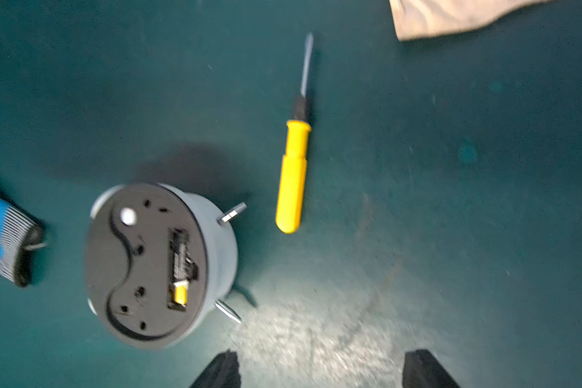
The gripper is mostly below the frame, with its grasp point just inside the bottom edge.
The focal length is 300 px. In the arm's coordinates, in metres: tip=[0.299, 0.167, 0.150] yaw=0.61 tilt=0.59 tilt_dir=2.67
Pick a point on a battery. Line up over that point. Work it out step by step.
Battery: pixel (180, 269)
Spot straight below the gripper: (372, 285)
Gap right in the image: about -0.134 m
Gap up in the image: about 0.011 m
Image right, in the arm's axes = (cos(yaw), sin(yaw)) = (cos(0.61), sin(0.61)) = (0.820, 0.573)
Image up, in the arm's axes = (-sin(yaw), cos(yaw)) = (-0.573, 0.820)
Move = gap right * image right + gap up * image up = -0.134 * (0.820, 0.573) + 0.011 * (-0.573, 0.820) = (-0.116, -0.068) m
New position = tip + move = (0.299, 0.167) + (-0.116, -0.068) = (0.183, 0.099) m
Distance to move = sqrt((-0.116)^2 + (-0.068)^2) = 0.134 m
Lined up before the move (within 0.02 m)? 0.134 >= 0.02, so no
